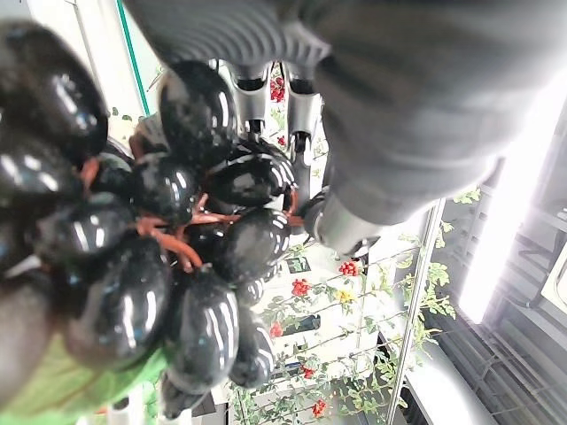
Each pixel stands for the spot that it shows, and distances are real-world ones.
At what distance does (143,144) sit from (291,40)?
0.232 feet

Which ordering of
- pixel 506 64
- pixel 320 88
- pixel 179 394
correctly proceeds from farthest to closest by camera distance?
pixel 179 394, pixel 320 88, pixel 506 64

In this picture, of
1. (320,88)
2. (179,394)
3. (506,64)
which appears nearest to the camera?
(506,64)

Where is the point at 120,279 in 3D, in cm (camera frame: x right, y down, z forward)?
(-4.9, 1.5, 8.1)

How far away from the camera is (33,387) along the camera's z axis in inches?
3.06

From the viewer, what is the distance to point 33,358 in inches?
3.01

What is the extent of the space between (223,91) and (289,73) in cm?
4.0

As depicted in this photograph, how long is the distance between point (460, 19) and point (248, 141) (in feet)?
0.355

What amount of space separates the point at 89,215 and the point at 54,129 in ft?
0.086

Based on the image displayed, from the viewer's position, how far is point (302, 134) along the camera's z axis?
0.493ft

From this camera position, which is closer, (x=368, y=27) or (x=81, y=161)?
(x=368, y=27)

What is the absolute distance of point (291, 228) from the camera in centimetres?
11.6

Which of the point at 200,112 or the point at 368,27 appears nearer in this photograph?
the point at 368,27

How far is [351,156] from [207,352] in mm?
73

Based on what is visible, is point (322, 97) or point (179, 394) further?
point (179, 394)

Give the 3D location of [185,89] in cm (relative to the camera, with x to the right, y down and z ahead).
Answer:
(-3.4, -4.5, 9.1)

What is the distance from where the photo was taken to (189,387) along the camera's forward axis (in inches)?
3.62

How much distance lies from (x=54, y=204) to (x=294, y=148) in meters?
0.103

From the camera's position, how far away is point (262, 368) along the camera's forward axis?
0.108m

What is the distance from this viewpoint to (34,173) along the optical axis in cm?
7.5

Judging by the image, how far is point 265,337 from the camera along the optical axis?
113 millimetres

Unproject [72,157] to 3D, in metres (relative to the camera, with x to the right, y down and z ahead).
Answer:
(-0.066, -0.022, 0.086)

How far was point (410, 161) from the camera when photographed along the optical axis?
0.062 m
